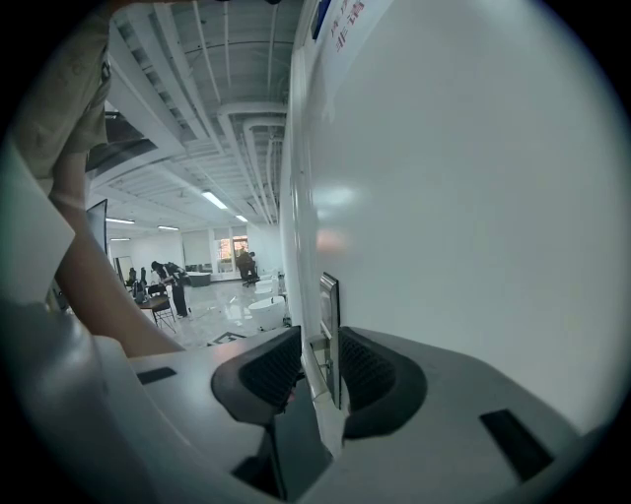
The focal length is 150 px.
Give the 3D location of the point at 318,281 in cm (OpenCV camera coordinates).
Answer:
(-0.1, 5.7, 33.7)

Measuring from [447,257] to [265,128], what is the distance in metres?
1.660

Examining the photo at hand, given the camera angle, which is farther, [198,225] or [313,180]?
[198,225]

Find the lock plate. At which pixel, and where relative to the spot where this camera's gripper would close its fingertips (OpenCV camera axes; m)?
[328,335], offset (0.024, 0.093, 0.149)

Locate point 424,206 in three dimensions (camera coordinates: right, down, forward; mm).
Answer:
(62, -30, 76)

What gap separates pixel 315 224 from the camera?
1.059ft

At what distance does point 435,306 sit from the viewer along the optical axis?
0.073m

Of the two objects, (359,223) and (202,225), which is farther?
(202,225)

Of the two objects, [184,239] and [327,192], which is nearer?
[327,192]

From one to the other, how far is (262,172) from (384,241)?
2.383 meters

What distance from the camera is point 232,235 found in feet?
13.096

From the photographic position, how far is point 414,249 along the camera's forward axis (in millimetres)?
87

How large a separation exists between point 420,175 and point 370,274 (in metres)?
0.095

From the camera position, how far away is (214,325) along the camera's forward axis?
2390 millimetres

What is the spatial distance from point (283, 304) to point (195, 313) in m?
2.215

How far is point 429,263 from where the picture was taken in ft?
0.253

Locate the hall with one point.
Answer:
[177, 281]

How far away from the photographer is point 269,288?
3.539 m

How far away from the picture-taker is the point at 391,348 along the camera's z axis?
0.224 feet
